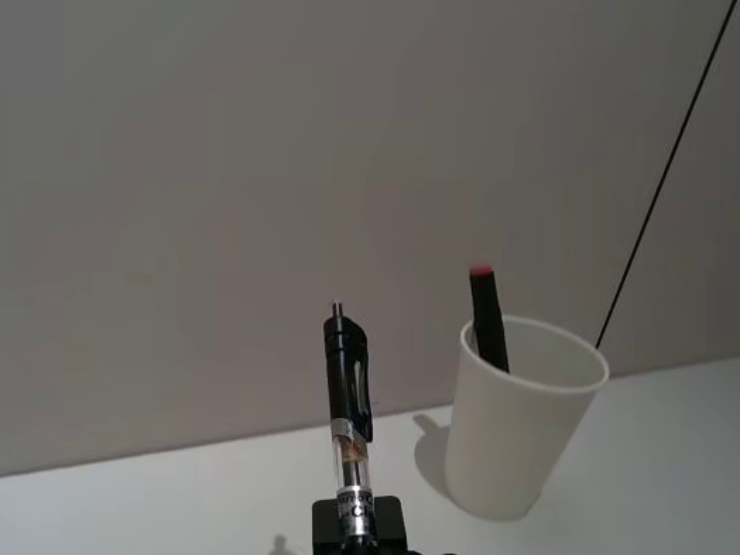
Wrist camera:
(1) How far is the pen holder at x=517, y=445 from me, looking through this camera? Give it in cm.
Solution: Close to 31.7 cm.
(2) Estimate the physical length of the pen holder at x=517, y=445 from the picture. Give it in cm.
Solution: It measures roughly 12.8 cm.
(3) gripper aperture needed for the pen holder at x=517, y=445? Give it in cm.
Solution: I'd say 6.9 cm.
